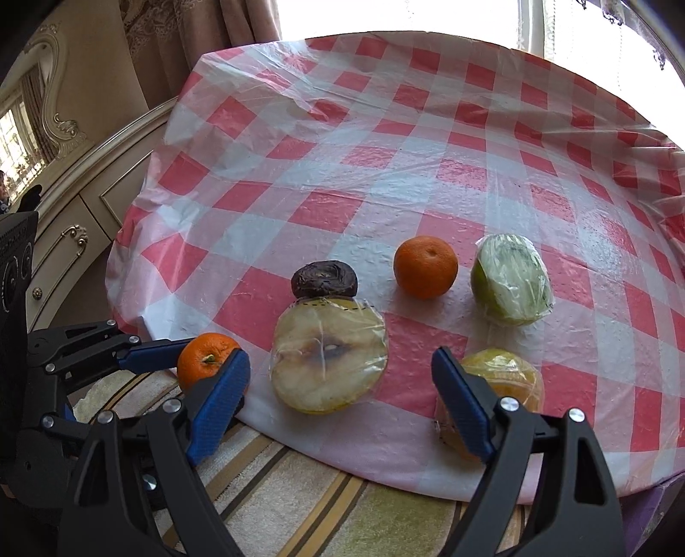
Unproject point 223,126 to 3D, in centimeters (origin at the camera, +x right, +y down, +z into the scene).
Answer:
(-16.7, -21.9, 29.9)

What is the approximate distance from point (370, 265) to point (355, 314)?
67 millimetres

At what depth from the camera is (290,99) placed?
13.24 inches

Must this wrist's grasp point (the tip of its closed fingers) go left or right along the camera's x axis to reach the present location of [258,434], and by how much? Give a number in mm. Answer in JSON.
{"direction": "left", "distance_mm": 49}

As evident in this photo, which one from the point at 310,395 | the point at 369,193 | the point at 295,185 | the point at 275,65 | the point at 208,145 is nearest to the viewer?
the point at 310,395

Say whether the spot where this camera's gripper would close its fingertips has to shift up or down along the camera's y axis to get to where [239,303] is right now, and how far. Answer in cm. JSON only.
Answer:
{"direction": "up", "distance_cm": 2.0}

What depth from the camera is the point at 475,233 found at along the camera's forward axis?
0.20 meters

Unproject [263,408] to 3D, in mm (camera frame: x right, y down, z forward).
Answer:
(-45, 73, 136)

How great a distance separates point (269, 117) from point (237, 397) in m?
0.38

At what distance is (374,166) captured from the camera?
27.6 centimetres

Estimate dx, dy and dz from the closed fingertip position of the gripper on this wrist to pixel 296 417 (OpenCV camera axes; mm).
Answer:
(-26, 39, 2)

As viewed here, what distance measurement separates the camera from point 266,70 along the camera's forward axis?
0.32 m

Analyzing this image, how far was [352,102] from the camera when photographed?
0.38m

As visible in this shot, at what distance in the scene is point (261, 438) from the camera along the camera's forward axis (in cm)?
12.5

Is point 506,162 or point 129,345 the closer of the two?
point 129,345

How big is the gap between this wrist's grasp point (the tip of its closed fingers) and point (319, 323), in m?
0.02

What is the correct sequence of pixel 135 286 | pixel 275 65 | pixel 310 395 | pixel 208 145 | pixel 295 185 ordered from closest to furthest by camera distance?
pixel 310 395, pixel 135 286, pixel 295 185, pixel 208 145, pixel 275 65

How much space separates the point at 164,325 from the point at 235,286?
0.07 meters

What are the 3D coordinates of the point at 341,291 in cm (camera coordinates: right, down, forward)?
(0.0, 0.5, 15.3)

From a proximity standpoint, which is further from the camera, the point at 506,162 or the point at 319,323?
the point at 506,162

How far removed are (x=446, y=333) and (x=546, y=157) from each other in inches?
14.25

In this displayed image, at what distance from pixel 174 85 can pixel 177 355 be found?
83.8cm

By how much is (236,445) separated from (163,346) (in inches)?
2.81

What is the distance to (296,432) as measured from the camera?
12.6 centimetres

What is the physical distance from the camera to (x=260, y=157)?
1.066 ft

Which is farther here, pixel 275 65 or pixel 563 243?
pixel 275 65

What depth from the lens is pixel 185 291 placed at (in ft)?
0.66
